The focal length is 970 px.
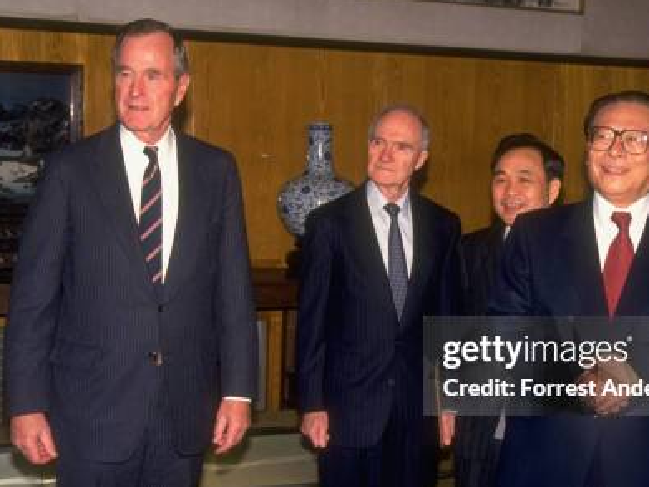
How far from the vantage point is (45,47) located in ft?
13.4

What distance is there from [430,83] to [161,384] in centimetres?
293

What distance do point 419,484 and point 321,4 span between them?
264cm

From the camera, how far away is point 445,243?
259 cm

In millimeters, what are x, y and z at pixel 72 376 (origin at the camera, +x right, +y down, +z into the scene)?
(-540, 284, 2072)

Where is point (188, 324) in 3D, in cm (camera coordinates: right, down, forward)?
(-30, 18, 212)

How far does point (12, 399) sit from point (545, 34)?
11.8 feet

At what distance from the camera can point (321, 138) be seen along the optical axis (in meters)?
4.09

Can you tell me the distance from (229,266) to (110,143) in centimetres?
38

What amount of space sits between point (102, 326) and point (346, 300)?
2.21 ft

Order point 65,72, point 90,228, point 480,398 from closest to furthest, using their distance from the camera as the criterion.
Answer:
point 90,228, point 480,398, point 65,72

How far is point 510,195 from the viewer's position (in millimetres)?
2683

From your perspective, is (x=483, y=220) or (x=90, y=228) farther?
(x=483, y=220)

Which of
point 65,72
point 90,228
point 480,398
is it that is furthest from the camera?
point 65,72

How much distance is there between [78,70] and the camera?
4.12m

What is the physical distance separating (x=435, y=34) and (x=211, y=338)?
9.41 ft

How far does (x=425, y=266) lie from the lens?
8.26ft

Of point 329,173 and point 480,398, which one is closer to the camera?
point 480,398

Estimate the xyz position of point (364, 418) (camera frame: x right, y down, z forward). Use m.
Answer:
(0.10, 0.44, 2.42)

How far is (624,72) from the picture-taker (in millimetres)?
5001

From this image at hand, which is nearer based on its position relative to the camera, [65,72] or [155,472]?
[155,472]

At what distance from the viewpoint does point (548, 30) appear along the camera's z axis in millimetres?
4845

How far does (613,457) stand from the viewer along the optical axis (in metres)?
1.89
